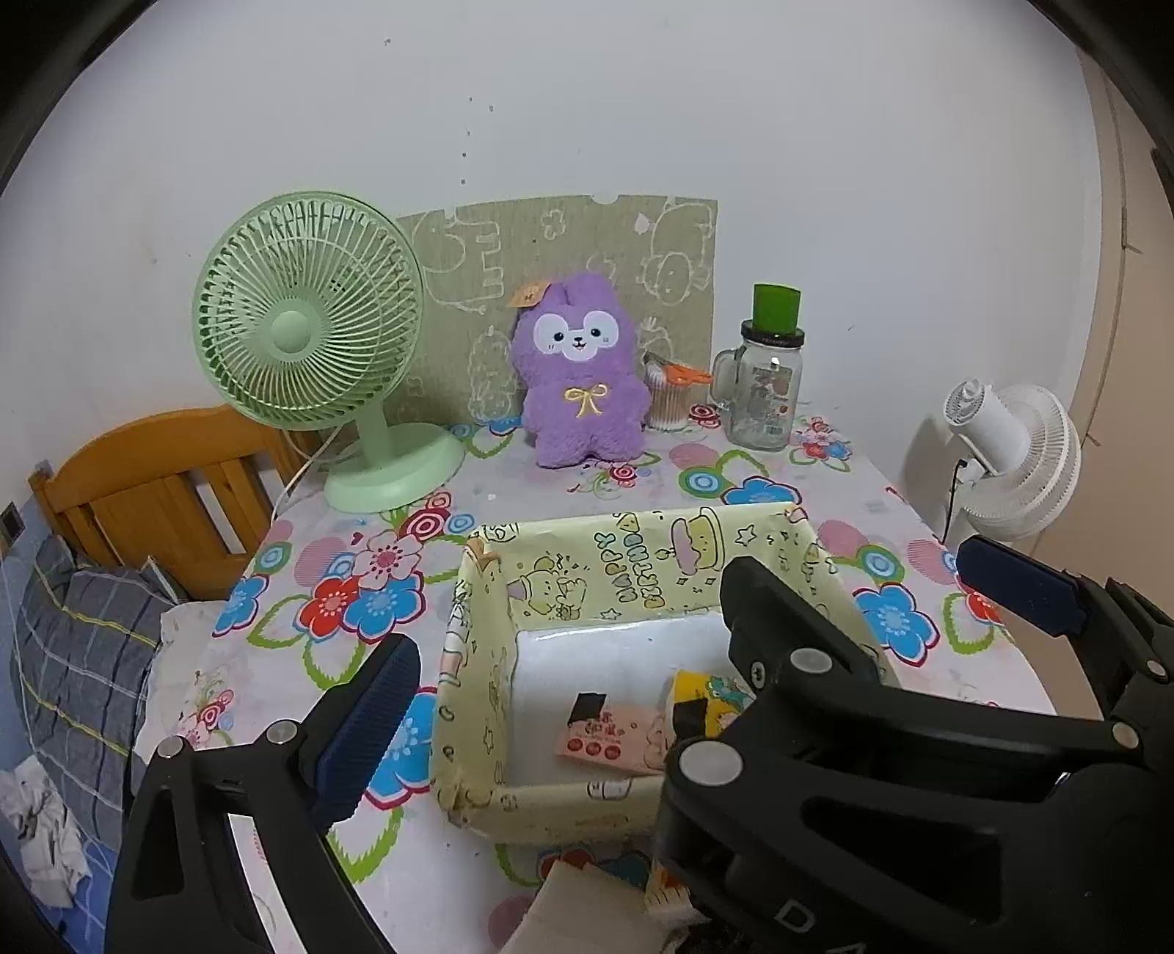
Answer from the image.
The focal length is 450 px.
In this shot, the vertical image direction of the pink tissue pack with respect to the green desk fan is down.
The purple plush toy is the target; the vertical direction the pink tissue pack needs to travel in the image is up.
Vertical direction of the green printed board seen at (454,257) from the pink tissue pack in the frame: up
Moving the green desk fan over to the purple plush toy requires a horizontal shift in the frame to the right.
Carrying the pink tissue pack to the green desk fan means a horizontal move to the left in the frame.
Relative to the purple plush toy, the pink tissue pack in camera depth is closer.
